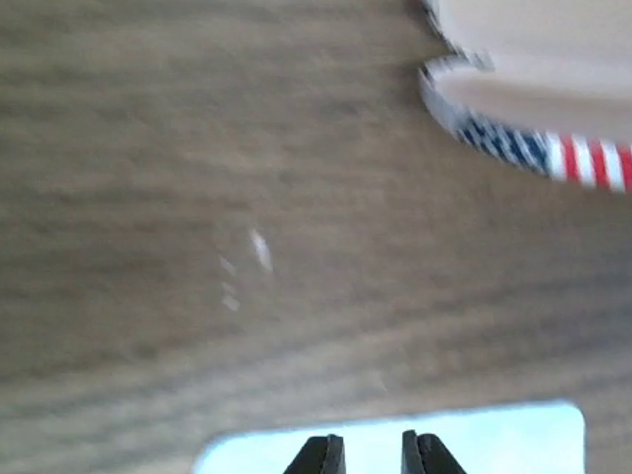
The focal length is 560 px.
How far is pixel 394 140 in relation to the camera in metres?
0.182

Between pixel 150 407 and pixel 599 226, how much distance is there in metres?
0.165

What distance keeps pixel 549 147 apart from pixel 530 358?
0.085m

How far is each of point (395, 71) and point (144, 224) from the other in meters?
0.092

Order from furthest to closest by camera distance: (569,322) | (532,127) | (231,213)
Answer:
(569,322) > (231,213) > (532,127)

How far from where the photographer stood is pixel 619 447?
0.197 m

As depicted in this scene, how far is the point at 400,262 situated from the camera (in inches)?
7.05

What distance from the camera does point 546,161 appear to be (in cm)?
13.9

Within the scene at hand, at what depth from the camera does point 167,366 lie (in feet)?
0.521

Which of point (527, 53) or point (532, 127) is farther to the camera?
point (527, 53)

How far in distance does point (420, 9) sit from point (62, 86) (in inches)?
4.40

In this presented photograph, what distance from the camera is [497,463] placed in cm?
18.3

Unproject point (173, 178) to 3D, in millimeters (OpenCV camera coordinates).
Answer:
(-40, -16, 163)

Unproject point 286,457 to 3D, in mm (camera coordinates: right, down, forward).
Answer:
(-9, 65, 165)

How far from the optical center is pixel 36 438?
14.9 centimetres

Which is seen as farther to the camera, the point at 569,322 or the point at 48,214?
the point at 569,322

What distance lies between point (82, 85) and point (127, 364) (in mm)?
76

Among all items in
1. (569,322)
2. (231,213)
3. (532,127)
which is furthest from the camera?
(569,322)

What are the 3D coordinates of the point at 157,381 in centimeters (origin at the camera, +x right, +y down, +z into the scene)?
(-4.4, 4.0, 15.8)

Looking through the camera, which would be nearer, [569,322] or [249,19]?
[249,19]

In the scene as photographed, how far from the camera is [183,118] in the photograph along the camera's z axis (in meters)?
0.165

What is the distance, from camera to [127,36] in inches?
6.40
